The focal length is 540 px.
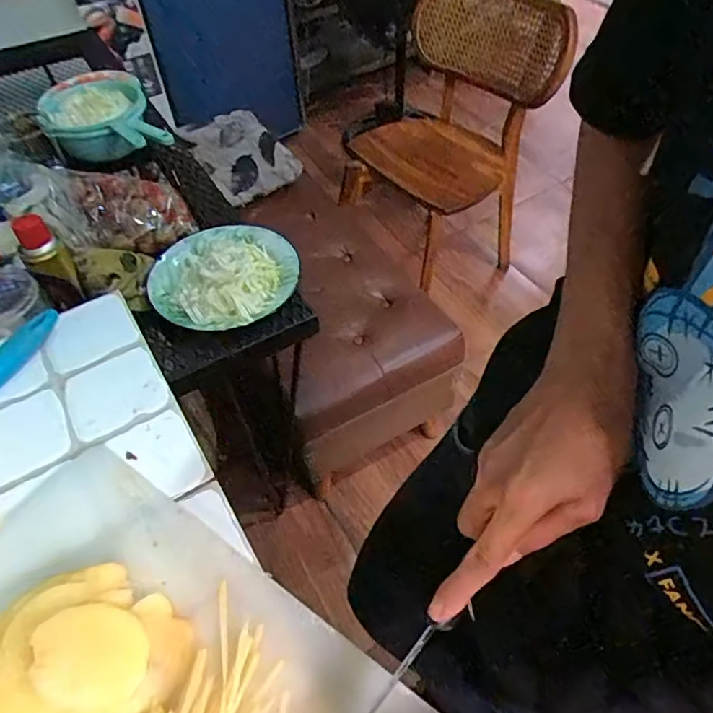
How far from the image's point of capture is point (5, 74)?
98.9 cm

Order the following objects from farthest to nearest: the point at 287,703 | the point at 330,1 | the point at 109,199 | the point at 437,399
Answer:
the point at 330,1, the point at 437,399, the point at 109,199, the point at 287,703

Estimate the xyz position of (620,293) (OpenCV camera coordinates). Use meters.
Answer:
(0.161, -0.039, 0.332)

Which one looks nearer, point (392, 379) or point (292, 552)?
point (392, 379)

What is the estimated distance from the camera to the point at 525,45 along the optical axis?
1387 mm

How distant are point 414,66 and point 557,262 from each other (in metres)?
1.129

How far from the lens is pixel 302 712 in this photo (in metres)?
0.320

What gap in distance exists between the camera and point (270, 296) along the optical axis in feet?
2.480

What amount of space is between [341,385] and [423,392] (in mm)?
223

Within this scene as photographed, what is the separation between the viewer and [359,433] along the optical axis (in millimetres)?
1197

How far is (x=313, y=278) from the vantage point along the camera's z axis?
1.203 meters

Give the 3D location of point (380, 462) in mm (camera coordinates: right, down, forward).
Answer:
(64, 279, 1436)

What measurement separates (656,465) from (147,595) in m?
0.319

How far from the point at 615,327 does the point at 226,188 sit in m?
1.185

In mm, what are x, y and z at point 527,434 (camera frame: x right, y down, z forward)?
(98, 45, 310)

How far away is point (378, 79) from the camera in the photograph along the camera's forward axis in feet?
8.111

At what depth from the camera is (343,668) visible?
0.332 m

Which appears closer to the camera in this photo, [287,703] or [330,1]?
[287,703]

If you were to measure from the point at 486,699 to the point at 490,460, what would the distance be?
18.5 cm

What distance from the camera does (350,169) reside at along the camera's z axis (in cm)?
155.0

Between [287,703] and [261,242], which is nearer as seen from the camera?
[287,703]

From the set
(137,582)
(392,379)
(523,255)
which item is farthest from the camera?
(523,255)

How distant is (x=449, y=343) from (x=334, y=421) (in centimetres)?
30.1
